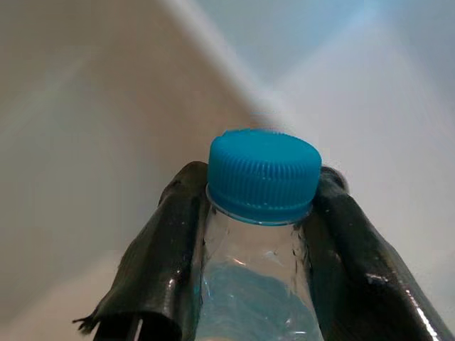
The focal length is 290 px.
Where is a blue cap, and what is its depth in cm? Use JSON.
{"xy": [264, 172], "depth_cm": 6.5}
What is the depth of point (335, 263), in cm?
6.2
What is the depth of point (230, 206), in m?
0.07
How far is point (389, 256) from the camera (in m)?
0.06
